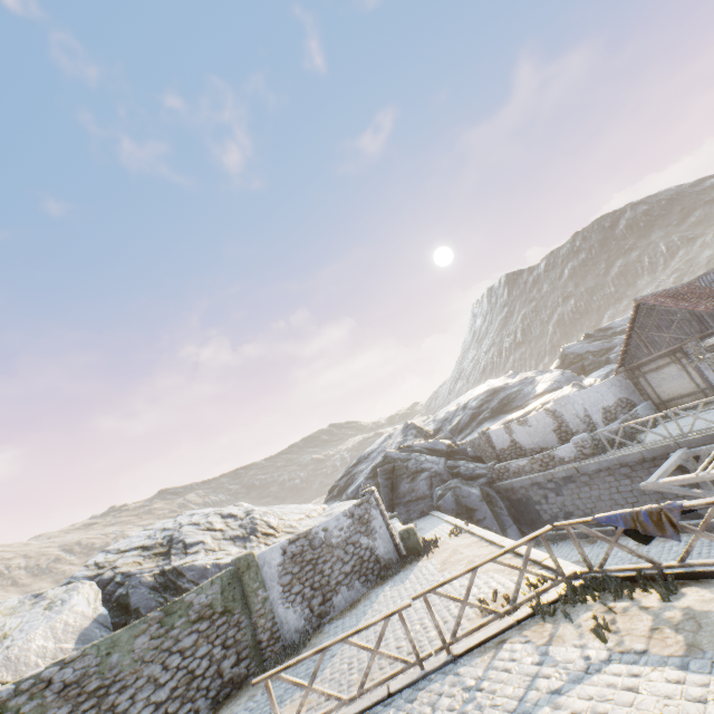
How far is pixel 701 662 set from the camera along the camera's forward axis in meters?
4.64

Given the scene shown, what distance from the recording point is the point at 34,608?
12109 millimetres

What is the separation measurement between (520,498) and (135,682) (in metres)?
19.2

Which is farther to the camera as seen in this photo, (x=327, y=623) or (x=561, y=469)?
(x=561, y=469)

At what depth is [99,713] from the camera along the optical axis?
869 cm

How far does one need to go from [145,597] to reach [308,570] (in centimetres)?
575

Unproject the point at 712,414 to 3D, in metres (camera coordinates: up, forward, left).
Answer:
(-2.48, 15.41, -15.33)

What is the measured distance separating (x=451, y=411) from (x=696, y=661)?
33.3m

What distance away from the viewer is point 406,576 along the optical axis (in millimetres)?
13141

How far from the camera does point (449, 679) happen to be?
258 inches

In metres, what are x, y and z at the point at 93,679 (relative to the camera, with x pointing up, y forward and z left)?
(-8.05, 8.90, 6.58)

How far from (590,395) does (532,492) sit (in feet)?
20.6

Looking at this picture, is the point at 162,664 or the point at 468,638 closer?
the point at 468,638

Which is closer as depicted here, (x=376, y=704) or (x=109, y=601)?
(x=376, y=704)

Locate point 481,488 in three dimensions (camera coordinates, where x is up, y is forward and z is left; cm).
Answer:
(-819, 2231, -777)

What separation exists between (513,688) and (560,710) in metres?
0.90

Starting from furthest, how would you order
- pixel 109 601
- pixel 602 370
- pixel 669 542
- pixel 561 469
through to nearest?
pixel 602 370 > pixel 561 469 > pixel 109 601 > pixel 669 542

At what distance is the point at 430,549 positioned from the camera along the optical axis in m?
14.4

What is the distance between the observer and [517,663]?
6160 mm

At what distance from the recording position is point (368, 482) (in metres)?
27.3

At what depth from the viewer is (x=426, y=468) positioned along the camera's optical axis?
79.0 feet

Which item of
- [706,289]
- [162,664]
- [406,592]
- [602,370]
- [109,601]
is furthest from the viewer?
[602,370]

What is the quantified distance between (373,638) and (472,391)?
108 feet
